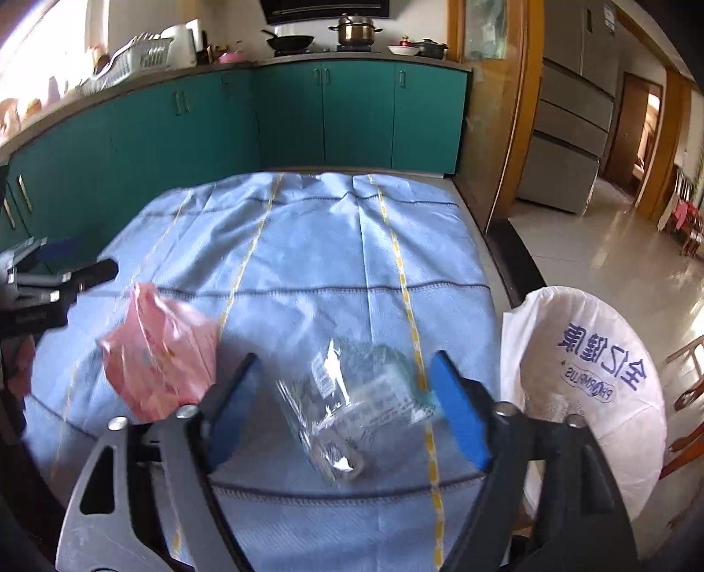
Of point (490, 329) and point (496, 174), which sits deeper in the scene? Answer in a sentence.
Of the pair point (490, 329) and point (496, 174), the one farther out is point (496, 174).
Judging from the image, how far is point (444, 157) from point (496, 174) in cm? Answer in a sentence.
The direct distance between point (444, 157) and point (496, 174) works out to 59.0 cm.
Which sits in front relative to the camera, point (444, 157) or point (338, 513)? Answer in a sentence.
Looking at point (444, 157) and point (338, 513), what sits nearer the lens is point (338, 513).
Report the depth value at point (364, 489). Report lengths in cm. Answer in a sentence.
The estimated depth of point (364, 489) from the camera is 12.3 cm.
